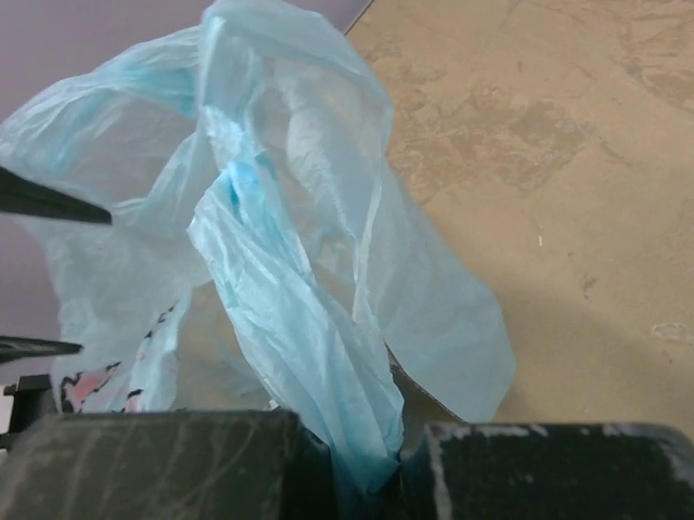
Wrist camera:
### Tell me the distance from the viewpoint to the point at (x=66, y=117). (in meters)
0.266

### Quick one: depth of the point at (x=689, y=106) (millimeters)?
345

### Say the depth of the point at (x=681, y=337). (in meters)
0.292

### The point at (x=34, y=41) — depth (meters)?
0.535

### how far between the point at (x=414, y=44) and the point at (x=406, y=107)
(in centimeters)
9.3

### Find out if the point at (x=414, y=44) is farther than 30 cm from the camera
yep

